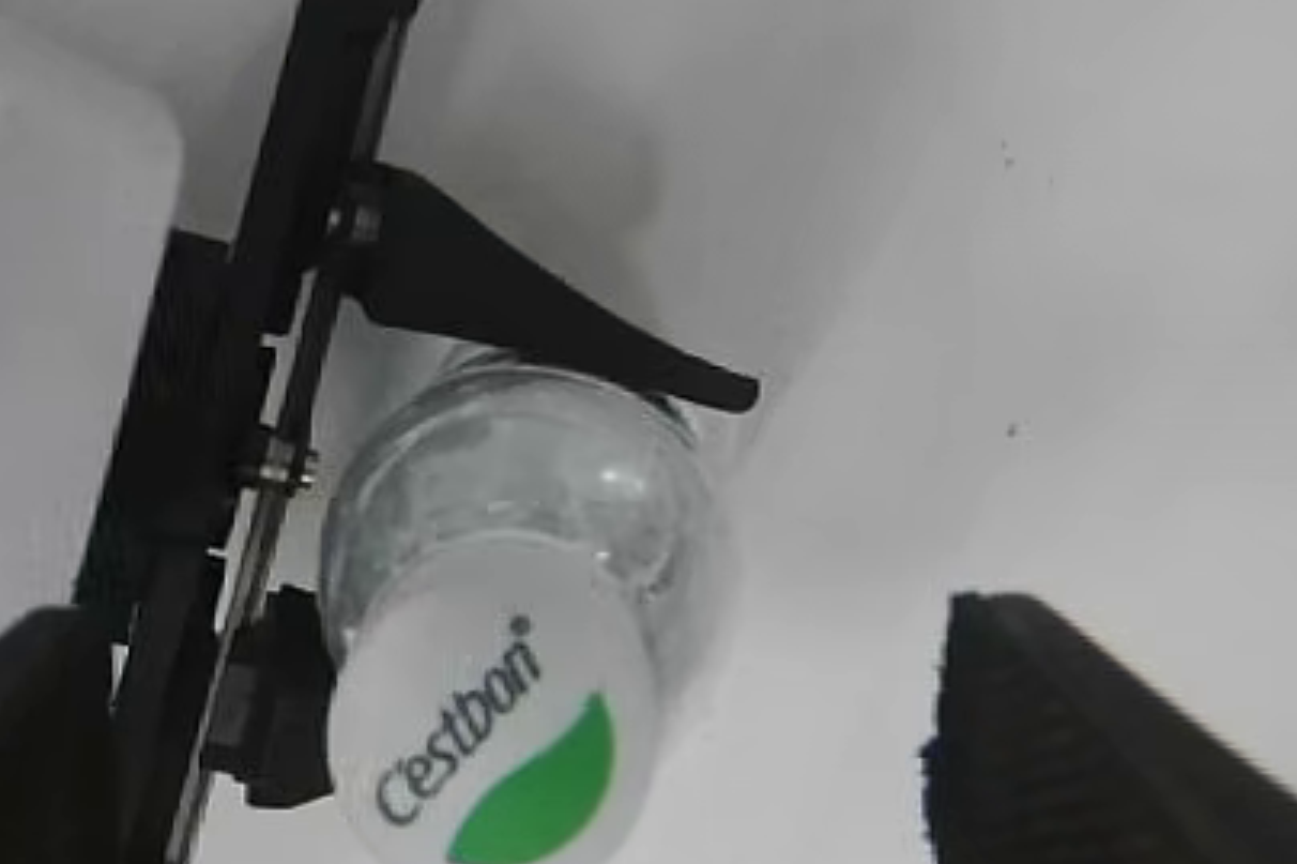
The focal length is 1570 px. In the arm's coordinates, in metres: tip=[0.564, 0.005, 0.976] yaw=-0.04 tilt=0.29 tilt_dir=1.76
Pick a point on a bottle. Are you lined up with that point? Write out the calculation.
Bottle: pixel (521, 563)
Spot straight below the gripper: (547, 620)
Offset right in the picture ≈ -0.002 m
Offset up in the picture ≈ 0.004 m
Picture right, in the arm's axes = (cos(yaw), sin(yaw)) = (cos(-0.04), sin(-0.04)) = (0.999, -0.040)
Picture up, in the arm's axes = (-sin(yaw), cos(yaw)) = (0.040, 0.999)
Move = offset right * picture right + offset up * picture up = -0.002 * (0.999, -0.040) + 0.004 * (0.040, 0.999) = (-0.002, 0.004) m
Goal = tip + move = (0.564, 0.005) + (-0.002, 0.004) = (0.562, 0.009) m
Distance to move = sqrt((-0.002)^2 + 0.004^2) = 0.004 m
Lined up (within 0.02 m)? 0.004 < 0.02, so yes
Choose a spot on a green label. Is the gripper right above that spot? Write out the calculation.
Green label: pixel (544, 804)
Spot straight below the gripper: (547, 620)
Offset right in the picture ≈ 0.000 m
Offset up in the picture ≈ -0.017 m
Picture right, in the arm's axes = (cos(yaw), sin(yaw)) = (cos(-0.04), sin(-0.04)) = (0.999, -0.040)
Picture up, in the arm's axes = (-sin(yaw), cos(yaw)) = (0.040, 0.999)
Move = offset right * picture right + offset up * picture up = 0.000 * (0.999, -0.040) + (-0.017) * (0.040, 0.999) = (-0.001, -0.017) m
Goal = tip + move = (0.564, 0.005) + (-0.001, -0.017) = (0.563, -0.012) m
Distance to move = sqrt((-0.001)^2 + (-0.017)^2) = 0.017 m
Lined up (within 0.02 m)? 0.017 < 0.02, so yes
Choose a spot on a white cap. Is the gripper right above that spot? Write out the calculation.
White cap: pixel (492, 740)
Spot straight below the gripper: (547, 620)
Offset right in the picture ≈ -0.005 m
Offset up in the picture ≈ -0.011 m
Picture right, in the arm's axes = (cos(yaw), sin(yaw)) = (cos(-0.04), sin(-0.04)) = (0.999, -0.040)
Picture up, in the arm's axes = (-sin(yaw), cos(yaw)) = (0.040, 0.999)
Move = offset right * picture right + offset up * picture up = -0.005 * (0.999, -0.040) + (-0.011) * (0.040, 0.999) = (-0.005, -0.011) m
Goal = tip + move = (0.564, 0.005) + (-0.005, -0.011) = (0.559, -0.006) m
Distance to move = sqrt((-0.005)^2 + (-0.011)^2) = 0.012 m
Lined up (within 0.02 m)? 0.012 < 0.02, so yes
